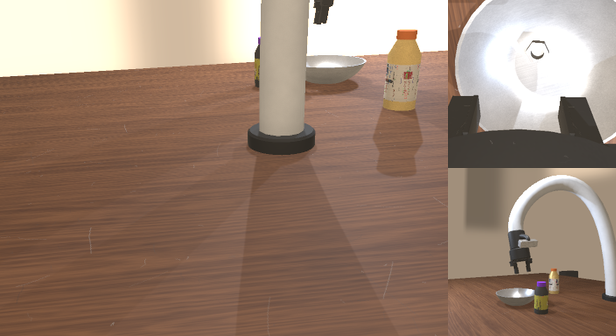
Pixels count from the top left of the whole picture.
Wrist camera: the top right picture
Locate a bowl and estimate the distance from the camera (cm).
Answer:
[575, 63], 22.0 cm

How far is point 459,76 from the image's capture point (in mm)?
195

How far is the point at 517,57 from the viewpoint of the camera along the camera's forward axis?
22.3 centimetres

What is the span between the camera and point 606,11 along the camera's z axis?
17.6cm

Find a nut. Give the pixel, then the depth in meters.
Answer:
(536,57), 0.215 meters

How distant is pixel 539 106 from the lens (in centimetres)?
24.2
